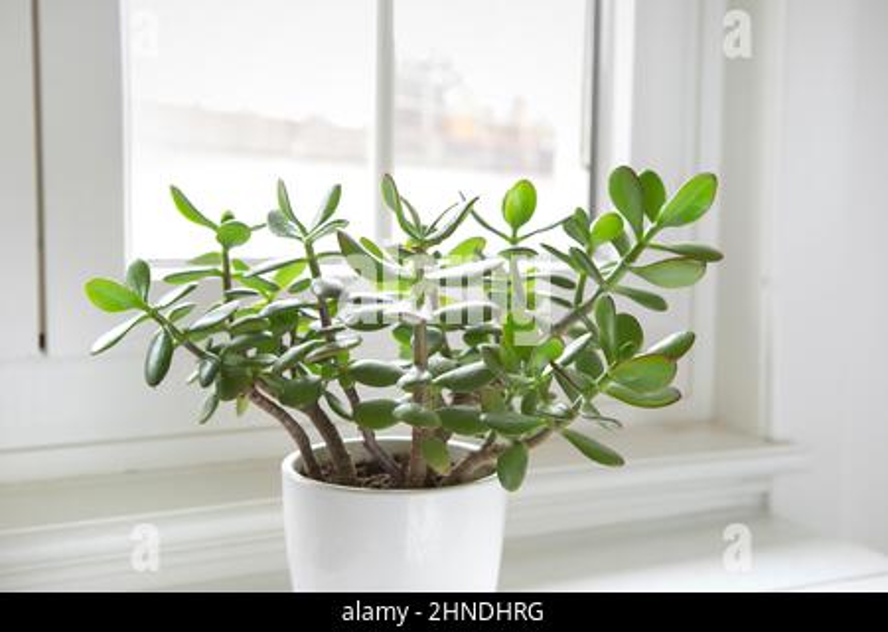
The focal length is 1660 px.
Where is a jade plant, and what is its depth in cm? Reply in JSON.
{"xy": [429, 326], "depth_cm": 107.9}
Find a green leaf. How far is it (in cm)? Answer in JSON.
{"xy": [691, 251], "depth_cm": 107.0}
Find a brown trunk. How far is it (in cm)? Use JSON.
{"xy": [291, 429], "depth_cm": 109.9}
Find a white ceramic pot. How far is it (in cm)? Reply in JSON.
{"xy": [391, 532], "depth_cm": 104.7}
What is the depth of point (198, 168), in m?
1.39
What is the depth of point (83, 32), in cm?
127.4
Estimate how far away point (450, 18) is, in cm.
147.6
